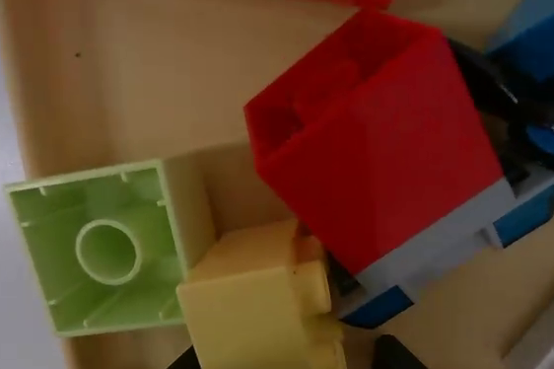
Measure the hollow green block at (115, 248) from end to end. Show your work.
True span: about 3.2 cm
Edges: (102, 168), (130, 329)
Span in pixels = sqrt((130 - 102)^2 + (329 - 168)^2) = 163 px
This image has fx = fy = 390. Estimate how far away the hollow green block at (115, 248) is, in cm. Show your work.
Distance from the camera = focal length * true span / span in pixels = 390 * 3.2 / 163 = 7.7 cm
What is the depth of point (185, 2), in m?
0.084
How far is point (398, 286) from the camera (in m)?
0.075
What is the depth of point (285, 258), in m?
0.066
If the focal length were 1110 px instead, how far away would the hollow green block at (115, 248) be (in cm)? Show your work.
Distance from the camera = focal length * true span / span in pixels = 1110 * 3.2 / 163 = 21.8 cm
